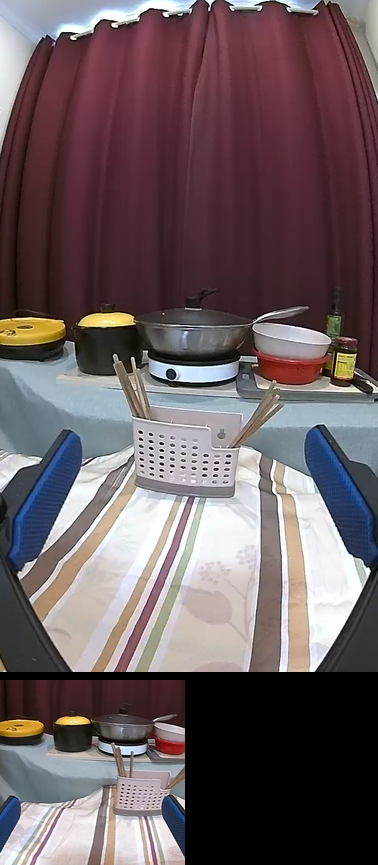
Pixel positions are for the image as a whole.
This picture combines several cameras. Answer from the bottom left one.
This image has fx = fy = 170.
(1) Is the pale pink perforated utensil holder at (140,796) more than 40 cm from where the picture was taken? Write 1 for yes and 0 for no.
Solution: 1
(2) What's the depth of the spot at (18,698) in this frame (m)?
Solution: 1.127 m
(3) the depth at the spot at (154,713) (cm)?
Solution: 110.9 cm
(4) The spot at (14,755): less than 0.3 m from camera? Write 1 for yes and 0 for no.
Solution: 0
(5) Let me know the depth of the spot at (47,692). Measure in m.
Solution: 1.104 m
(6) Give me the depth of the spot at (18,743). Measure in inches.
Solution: 32.0 in
